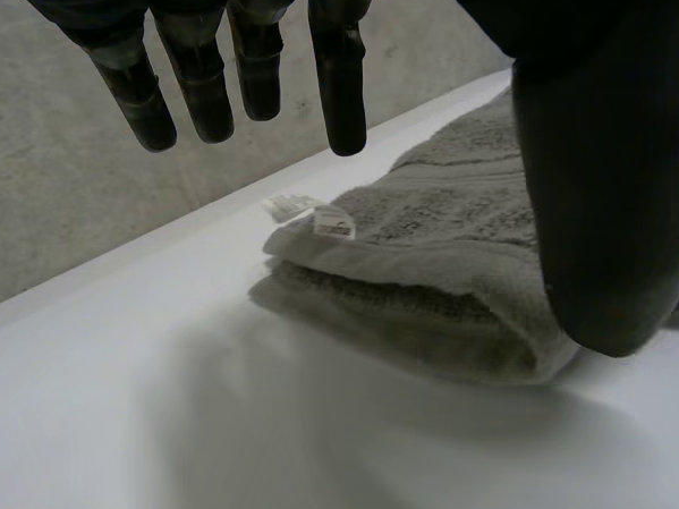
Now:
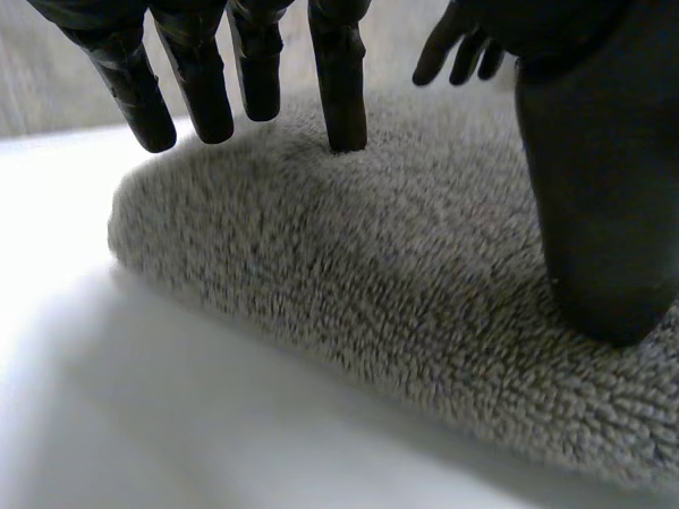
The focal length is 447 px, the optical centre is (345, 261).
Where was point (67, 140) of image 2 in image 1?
[236, 200]
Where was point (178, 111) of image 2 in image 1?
[310, 151]
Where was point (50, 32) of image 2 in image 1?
hidden
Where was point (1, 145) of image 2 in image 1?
[189, 218]
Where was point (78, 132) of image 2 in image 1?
[238, 192]
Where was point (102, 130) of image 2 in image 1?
[257, 185]
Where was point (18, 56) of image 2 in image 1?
[183, 140]
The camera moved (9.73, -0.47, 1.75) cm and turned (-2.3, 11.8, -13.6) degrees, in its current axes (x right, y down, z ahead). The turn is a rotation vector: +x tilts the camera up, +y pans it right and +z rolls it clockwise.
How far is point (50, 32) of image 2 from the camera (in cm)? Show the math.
Same point in image 1: hidden, so can't triangulate
Estimated depth ≈ 53.0 cm
